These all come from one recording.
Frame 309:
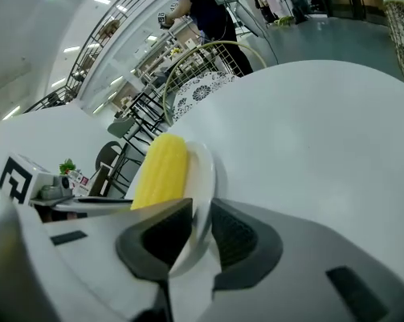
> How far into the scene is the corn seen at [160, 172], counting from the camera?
Its depth is about 0.12 meters.
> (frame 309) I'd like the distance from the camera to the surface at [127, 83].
It's 3.57 meters away.
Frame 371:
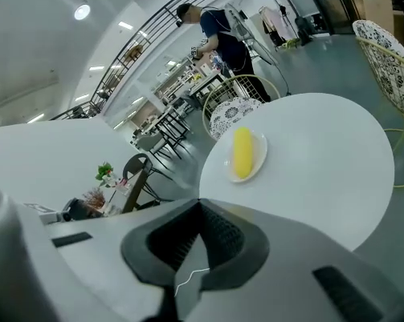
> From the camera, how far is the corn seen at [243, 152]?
0.31 meters or so.
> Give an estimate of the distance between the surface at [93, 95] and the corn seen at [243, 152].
Roughly 6.65 meters.
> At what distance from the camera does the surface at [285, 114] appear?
The surface at [285, 114] sits about 0.32 meters away.
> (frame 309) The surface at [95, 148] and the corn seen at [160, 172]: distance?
That's roughly 3.48 meters.
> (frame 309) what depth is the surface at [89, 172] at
I'd estimate 2.14 meters.
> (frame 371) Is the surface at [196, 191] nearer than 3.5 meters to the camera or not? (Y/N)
Y.
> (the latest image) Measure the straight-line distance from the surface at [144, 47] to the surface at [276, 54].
It's about 4.74 meters.
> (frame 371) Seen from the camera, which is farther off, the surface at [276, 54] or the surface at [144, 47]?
I think the surface at [144, 47].
